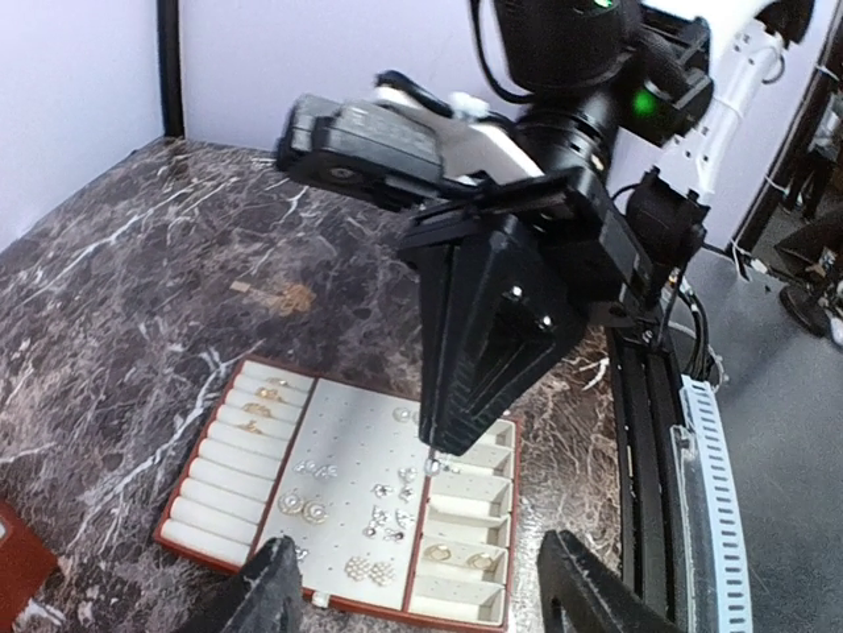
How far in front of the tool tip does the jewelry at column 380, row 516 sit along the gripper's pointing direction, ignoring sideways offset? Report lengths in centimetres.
Roughly 12.0 centimetres.
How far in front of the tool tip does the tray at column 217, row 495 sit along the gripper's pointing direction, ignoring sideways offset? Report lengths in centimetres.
Roughly 11.8 centimetres.
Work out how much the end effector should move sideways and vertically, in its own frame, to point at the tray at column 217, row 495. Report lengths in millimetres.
In the gripper's own frame, pointing the fingers straight at the tray at column 217, row 495 calls for a shift of 121 millimetres to the left and 112 millimetres down.
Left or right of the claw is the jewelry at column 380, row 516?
Left!
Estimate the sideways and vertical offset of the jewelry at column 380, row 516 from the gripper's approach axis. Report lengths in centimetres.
You'd move 2.1 centimetres to the left and 12.3 centimetres down.
